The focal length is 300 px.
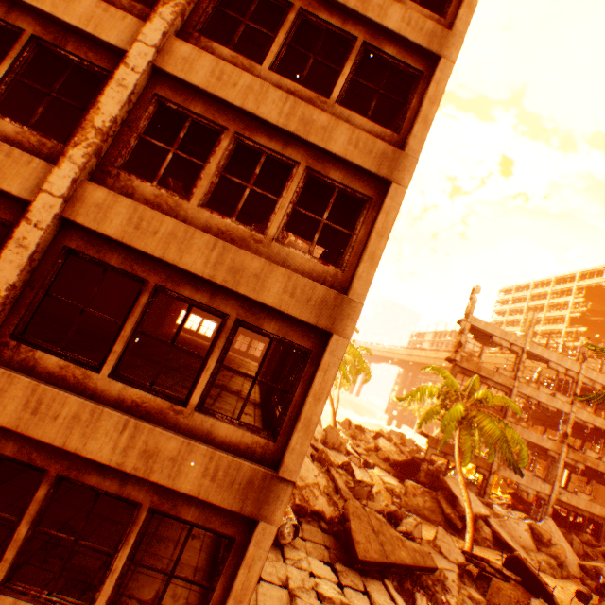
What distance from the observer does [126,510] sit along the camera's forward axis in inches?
280

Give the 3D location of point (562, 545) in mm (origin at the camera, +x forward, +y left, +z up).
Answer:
(18078, -15564, -14547)

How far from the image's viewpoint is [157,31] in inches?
204

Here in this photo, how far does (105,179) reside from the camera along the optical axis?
194 inches

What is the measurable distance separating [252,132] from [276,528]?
6.51m

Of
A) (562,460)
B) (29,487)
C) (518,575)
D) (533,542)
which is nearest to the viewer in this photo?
(29,487)

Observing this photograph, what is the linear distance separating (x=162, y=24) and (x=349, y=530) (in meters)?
13.6

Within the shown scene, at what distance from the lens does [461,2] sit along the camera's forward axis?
21.2ft

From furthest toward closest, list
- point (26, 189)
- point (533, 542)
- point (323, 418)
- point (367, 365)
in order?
point (323, 418) > point (367, 365) > point (533, 542) > point (26, 189)

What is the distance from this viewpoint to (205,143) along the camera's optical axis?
7297 millimetres

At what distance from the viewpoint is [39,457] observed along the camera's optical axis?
4.30 meters

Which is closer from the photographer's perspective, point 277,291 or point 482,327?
point 277,291

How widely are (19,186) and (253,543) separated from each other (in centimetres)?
641

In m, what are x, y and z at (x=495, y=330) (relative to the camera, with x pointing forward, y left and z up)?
(22.67, -14.49, -2.09)

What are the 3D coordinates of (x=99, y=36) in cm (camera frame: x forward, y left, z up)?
(509, 341, 448)

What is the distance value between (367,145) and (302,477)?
12.5m

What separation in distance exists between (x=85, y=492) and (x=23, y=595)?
3.40 meters

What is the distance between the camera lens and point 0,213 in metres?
4.63

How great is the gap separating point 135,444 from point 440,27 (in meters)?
9.46

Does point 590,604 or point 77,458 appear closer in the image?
point 77,458

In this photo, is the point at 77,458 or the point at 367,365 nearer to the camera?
the point at 77,458

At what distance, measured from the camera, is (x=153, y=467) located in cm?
438

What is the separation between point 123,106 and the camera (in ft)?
16.2
